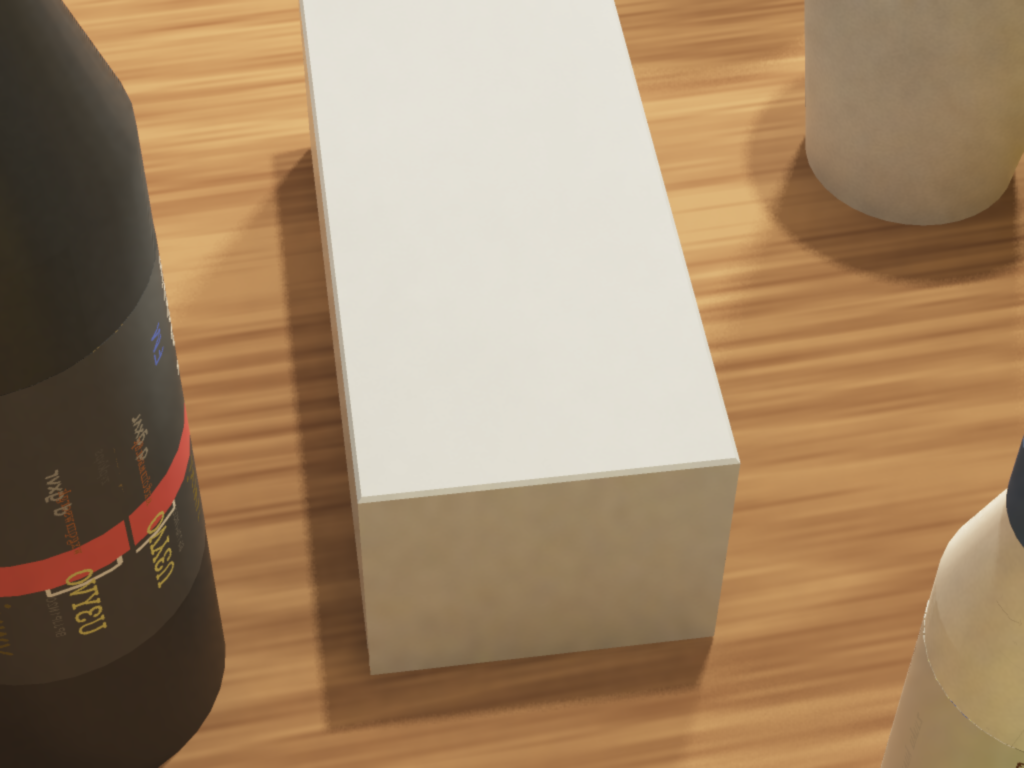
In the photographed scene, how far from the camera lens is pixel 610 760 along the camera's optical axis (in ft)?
1.288

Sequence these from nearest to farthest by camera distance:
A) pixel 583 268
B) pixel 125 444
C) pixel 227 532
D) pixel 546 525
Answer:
pixel 125 444 → pixel 546 525 → pixel 583 268 → pixel 227 532

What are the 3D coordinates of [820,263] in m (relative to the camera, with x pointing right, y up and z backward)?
(0.072, 0.028, -0.480)

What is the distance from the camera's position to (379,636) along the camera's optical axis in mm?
394

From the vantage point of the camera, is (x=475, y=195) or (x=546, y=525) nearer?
(x=546, y=525)

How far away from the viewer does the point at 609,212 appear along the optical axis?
40.9 centimetres

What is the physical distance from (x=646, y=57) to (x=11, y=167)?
10.82 inches

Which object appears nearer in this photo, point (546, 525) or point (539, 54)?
point (546, 525)

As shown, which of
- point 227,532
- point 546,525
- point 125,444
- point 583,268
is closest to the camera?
point 125,444

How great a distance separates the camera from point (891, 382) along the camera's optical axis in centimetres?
45.6

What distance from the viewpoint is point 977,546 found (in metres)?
0.311

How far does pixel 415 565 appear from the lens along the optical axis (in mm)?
378

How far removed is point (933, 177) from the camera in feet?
1.554

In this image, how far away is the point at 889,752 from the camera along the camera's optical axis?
35.6 cm

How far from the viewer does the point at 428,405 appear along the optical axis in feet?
1.232

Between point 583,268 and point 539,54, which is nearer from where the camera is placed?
point 583,268

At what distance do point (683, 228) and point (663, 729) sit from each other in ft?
0.452

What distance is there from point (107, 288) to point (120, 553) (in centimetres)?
5.8

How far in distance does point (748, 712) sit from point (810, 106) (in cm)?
15.8

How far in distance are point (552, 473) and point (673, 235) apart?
6.5 centimetres

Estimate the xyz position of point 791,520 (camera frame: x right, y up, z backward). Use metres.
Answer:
(0.059, -0.029, -0.431)

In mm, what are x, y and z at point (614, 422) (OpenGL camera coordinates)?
(19, -7, -373)

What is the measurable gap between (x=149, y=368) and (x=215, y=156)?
187 mm
